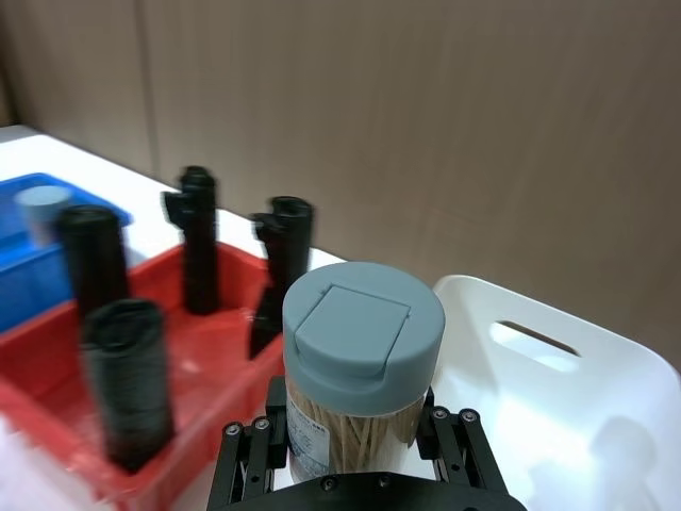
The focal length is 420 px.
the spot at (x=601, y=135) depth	388 mm
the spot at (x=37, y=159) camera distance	726 mm
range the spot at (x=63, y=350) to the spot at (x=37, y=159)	533 mm
